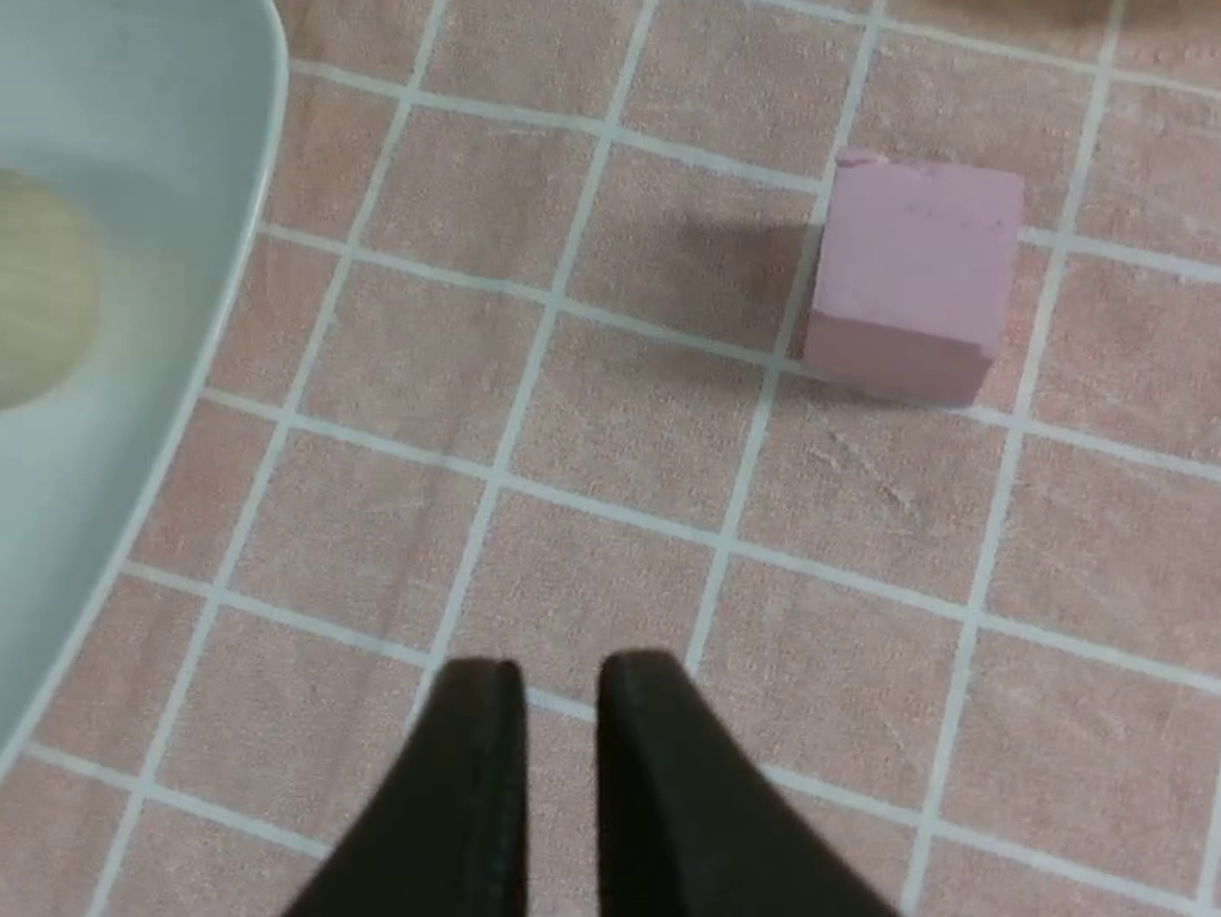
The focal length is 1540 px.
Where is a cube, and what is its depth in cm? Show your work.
Position in the image: (914, 274)
Opposite edges: (895, 398), (932, 166)
Span in pixels = √((932 - 895)² + (398 - 166)²) = 235 px
Physical span ≈ 4.6 cm
Distance = focal length × physical span / span in pixels = 1540 × 4.6 / 235 = 30.1 cm
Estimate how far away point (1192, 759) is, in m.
0.28
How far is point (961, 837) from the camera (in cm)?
28.0
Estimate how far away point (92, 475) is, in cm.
32.1
